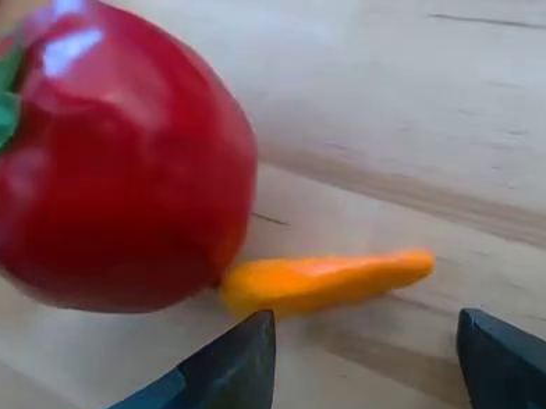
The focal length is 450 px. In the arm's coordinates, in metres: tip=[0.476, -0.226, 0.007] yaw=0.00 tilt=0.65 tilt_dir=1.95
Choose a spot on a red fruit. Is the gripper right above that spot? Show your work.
Red fruit: at (102, 166)
Spot straight below the gripper: (383, 331)
Offset right in the image: about -0.038 m
Offset up in the image: about 0.025 m
Image right, in the arm's axes = (cos(yaw), sin(yaw)) = (cos(0.00), sin(0.00)) = (1.000, 0.000)
Image up, in the arm's axes = (-sin(yaw), cos(yaw)) = (0.000, 1.000)
Move = offset right * image right + offset up * image up = -0.038 * (1.000, 0.000) + 0.025 * (0.000, 1.000) = (-0.038, 0.025) m
New position = tip + move = (0.476, -0.226) + (-0.038, 0.025) = (0.438, -0.201) m
Distance to move = sqrt((-0.038)^2 + 0.025^2) = 0.045 m
Lined up (within 0.02 m)? 0.045 >= 0.02, so no
